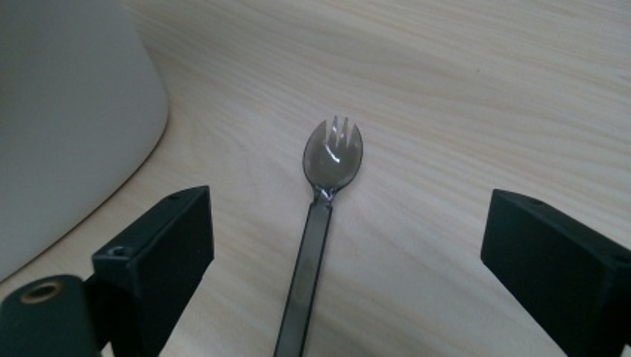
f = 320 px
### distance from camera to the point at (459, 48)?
~0.22 m

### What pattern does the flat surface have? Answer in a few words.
Pale wood grain

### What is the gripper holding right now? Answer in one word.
Nothing

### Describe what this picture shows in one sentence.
A dark, see-through plastic spork lies on a light wooden surface between two black gripper fingers, with part of a smooth, pale, curved object at the upper left.

